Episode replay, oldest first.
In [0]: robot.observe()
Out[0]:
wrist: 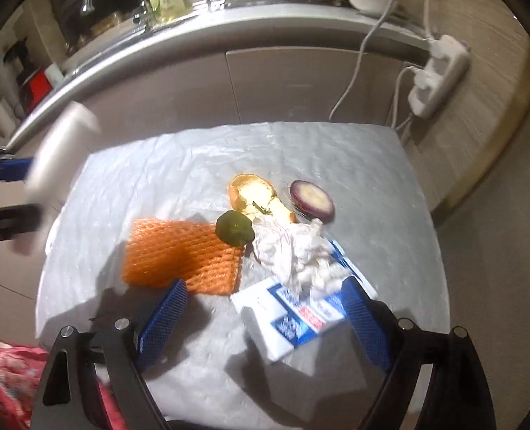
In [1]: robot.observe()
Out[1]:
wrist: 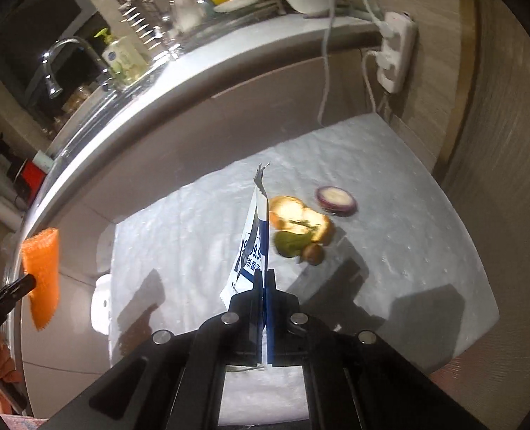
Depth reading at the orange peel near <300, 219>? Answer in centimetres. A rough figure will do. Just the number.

26

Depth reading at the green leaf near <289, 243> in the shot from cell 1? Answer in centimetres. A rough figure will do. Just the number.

23

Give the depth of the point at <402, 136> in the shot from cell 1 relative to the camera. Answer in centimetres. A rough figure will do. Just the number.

39

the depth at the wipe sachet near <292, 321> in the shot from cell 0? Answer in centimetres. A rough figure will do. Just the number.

17

